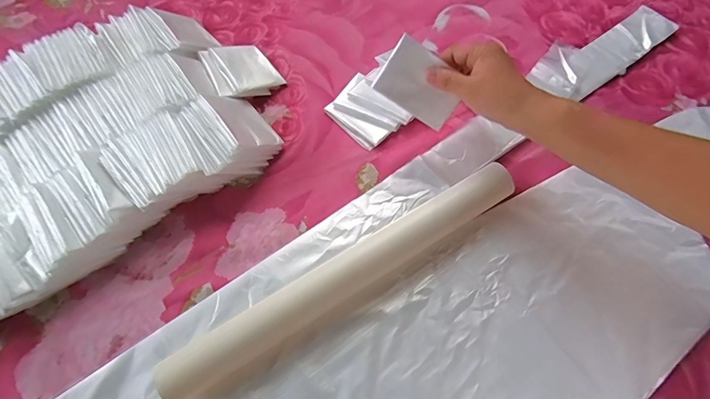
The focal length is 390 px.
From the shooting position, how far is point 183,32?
0.512 meters

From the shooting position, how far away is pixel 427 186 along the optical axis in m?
0.420

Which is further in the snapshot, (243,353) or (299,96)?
(299,96)

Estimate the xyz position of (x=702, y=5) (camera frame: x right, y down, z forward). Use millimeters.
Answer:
(507, -283, 512)

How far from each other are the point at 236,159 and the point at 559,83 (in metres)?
0.393

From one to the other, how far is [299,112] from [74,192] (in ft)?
0.794

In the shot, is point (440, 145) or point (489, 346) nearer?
point (489, 346)

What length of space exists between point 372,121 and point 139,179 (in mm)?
252

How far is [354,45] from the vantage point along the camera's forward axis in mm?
526

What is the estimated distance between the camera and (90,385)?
359mm

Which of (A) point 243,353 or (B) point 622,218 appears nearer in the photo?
(A) point 243,353

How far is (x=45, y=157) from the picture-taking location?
42.2 centimetres

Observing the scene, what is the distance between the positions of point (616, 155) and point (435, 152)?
0.182 meters

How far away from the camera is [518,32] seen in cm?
51.8

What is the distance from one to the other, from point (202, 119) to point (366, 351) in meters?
0.291

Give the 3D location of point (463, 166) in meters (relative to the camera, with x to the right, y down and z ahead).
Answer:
(0.125, -0.038, 0.430)

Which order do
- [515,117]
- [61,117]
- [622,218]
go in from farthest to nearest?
[61,117] > [622,218] > [515,117]

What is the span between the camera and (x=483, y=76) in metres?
0.336

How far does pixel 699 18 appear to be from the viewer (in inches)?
19.97

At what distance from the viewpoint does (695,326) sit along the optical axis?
1.100 ft

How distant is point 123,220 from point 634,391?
49.3 cm

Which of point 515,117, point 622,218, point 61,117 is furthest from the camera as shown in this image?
point 61,117

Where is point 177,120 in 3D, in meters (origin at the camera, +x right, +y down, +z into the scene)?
(-0.186, -0.084, 0.425)
